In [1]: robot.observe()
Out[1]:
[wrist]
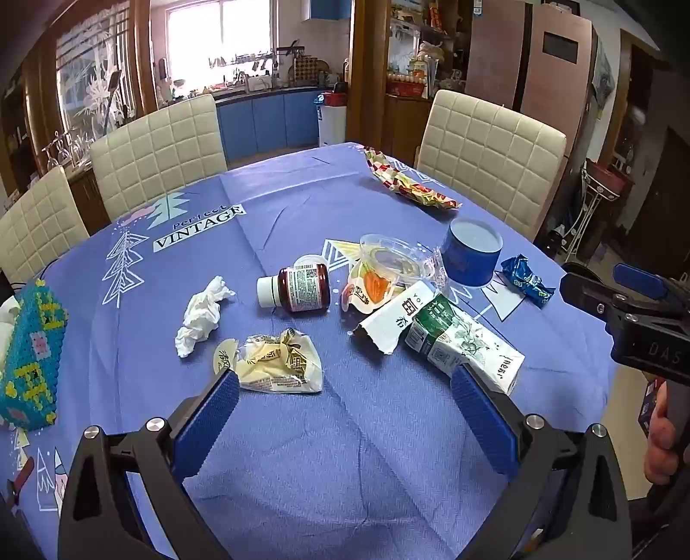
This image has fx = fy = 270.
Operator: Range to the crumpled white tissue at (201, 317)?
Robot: approx. 20.7 cm
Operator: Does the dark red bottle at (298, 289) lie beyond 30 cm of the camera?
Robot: no
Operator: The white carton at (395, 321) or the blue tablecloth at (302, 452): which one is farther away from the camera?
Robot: the white carton
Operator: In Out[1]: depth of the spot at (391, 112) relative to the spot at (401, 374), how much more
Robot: approx. 130.4 cm
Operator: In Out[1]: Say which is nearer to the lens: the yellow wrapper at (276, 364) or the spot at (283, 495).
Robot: the spot at (283, 495)
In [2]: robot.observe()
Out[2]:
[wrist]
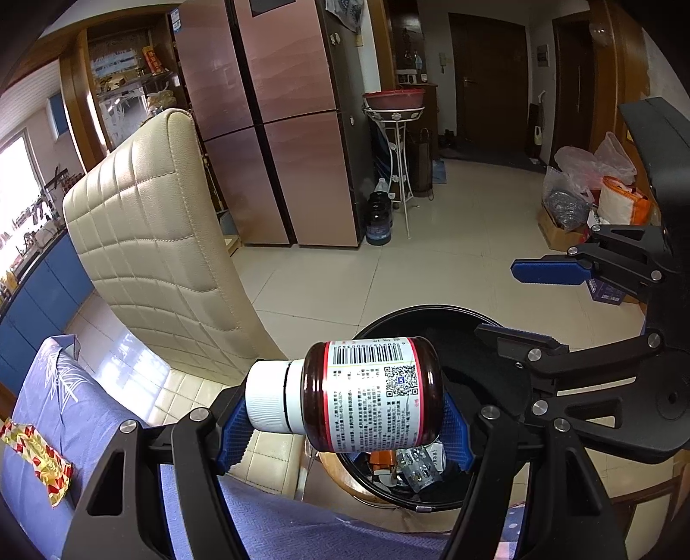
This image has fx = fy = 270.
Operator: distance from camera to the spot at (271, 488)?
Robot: approx. 36.2 cm
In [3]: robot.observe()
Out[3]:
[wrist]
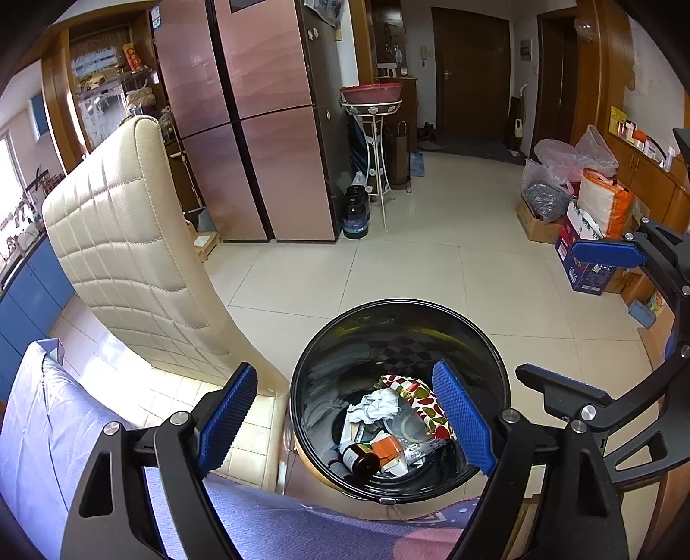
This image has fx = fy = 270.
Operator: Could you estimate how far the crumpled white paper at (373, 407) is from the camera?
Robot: approx. 36.7 cm
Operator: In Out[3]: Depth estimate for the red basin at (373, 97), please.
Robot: approx. 104.4 cm
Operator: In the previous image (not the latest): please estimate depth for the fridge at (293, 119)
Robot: approx. 101.8 cm
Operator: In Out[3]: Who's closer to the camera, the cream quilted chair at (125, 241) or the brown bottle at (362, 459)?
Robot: the cream quilted chair
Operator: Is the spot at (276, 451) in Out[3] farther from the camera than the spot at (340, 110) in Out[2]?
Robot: no
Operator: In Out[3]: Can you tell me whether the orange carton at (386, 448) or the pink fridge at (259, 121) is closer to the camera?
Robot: the orange carton
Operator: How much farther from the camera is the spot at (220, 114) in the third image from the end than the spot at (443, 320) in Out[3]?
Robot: 181.9 cm
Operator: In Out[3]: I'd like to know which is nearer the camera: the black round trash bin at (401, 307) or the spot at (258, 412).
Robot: the black round trash bin at (401, 307)
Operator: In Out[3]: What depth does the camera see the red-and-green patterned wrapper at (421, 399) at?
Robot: approx. 31.1 cm
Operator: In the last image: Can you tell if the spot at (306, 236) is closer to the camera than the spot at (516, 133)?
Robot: yes
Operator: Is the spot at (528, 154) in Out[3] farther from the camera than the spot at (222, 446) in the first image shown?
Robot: yes
